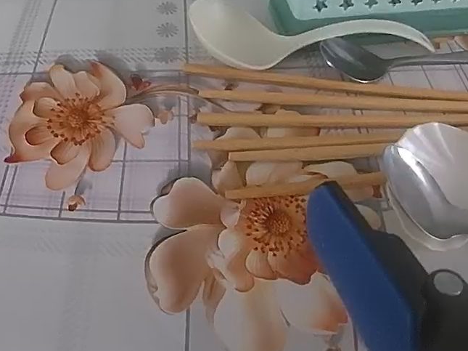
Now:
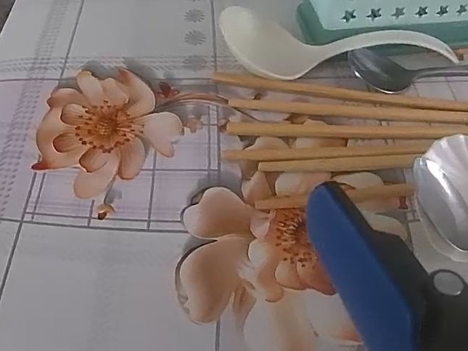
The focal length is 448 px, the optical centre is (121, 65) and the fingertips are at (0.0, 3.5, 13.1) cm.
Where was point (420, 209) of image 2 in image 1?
[393, 197]
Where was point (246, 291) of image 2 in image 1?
[216, 281]
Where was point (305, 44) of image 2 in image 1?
[277, 35]
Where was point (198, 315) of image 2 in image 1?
[168, 305]
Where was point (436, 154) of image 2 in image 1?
[409, 142]
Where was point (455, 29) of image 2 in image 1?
[431, 17]
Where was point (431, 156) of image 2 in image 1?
[404, 144]
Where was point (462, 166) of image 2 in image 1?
[438, 154]
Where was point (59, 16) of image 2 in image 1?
[33, 11]
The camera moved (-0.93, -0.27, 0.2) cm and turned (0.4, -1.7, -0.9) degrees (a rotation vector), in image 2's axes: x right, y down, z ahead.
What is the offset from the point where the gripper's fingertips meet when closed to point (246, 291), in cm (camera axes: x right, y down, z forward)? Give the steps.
In image 1: (216, 281)
Lens distortion: too large to triangulate
Depth ≈ 17.1 cm
Right of the camera ≈ 5.4 cm
Down from the camera ≈ 9.8 cm
From the fingertips = (right, down, depth) - fingertips = (5.4, 9.8, 17.1) - (0.0, 3.5, 13.1) = (5.4, 6.3, 4.0) cm
Between the fingers? no
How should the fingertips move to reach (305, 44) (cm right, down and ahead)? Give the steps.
In image 1: (277, 35)
Lens distortion: too large to triangulate
Depth ≈ 26.7 cm
Right of the camera ≈ 11.7 cm
Down from the camera ≈ -1.3 cm
From the fingertips = (right, down, depth) - fingertips = (11.7, -1.3, 26.7) - (0.0, 3.5, 13.1) = (11.7, -4.8, 13.6) cm
Between the fingers? no
